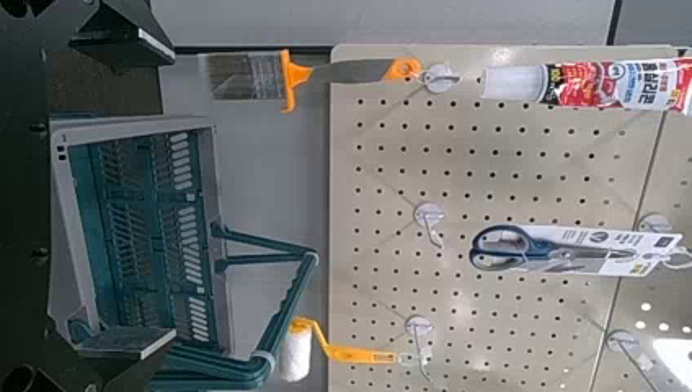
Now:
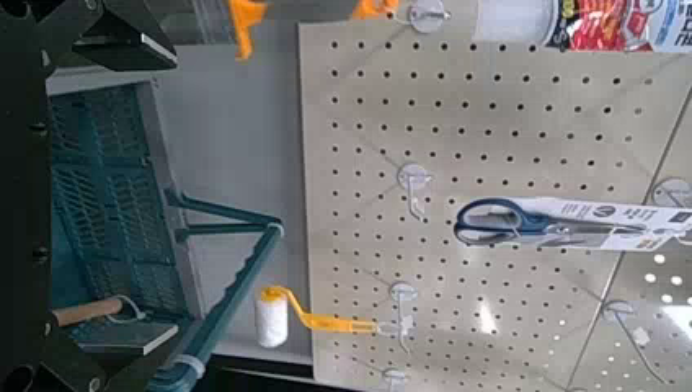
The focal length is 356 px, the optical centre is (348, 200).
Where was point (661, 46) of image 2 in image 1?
[629, 104]
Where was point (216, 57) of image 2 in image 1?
[254, 111]
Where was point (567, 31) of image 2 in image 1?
[555, 92]
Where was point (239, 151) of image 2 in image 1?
[267, 193]
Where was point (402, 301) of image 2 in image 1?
[418, 335]
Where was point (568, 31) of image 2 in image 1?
[556, 92]
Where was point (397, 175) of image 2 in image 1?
[413, 213]
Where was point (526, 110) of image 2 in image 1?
[524, 156]
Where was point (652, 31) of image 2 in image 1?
[620, 93]
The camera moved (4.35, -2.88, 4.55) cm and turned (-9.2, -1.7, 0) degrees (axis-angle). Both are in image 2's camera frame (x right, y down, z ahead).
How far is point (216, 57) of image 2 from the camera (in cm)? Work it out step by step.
In image 1: (254, 111)
Lens distortion: small
Corrected for the turn = (254, 111) rotated by (9.2, 1.7, 0) degrees = (260, 48)
Disparity in x = 260 - 216 = 44 px
Pixels from centre = 260 - 348 = -88 px
Depth = (focal length * move right - pixels from centre * move ahead) / disparity = (356 * 4.35 - (-88) * 4.55) / 44 = (1548.6 - (-400.4)) / 44 = 1949 / 44 = 44.3 cm
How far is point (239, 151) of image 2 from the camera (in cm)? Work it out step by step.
In image 1: (267, 193)
Lens distortion: small
Corrected for the turn = (267, 193) rotated by (9.2, 1.7, 0) degrees = (277, 135)
Disparity in x = 277 - 239 = 38 px
Pixels from centre = 277 - 348 = -71 px
Depth = (focal length * move right - pixels from centre * move ahead) / disparity = (356 * 4.35 - (-71) * 4.55) / 38 = (1548.6 - (-323.05)) / 38 = 1871.65 / 38 = 49.3 cm
